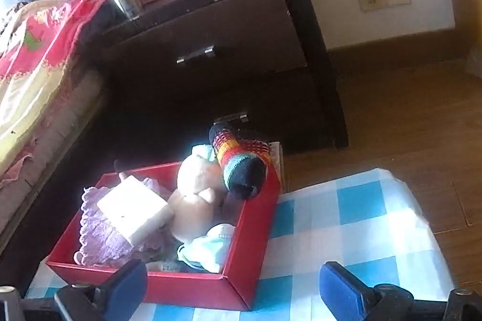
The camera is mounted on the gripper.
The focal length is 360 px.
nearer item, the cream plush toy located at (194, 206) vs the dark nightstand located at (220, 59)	cream plush toy
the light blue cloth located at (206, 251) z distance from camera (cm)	35.2
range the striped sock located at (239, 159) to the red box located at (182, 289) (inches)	5.9
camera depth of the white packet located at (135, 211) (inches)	15.4
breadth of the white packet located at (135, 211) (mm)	62
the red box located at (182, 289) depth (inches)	14.2
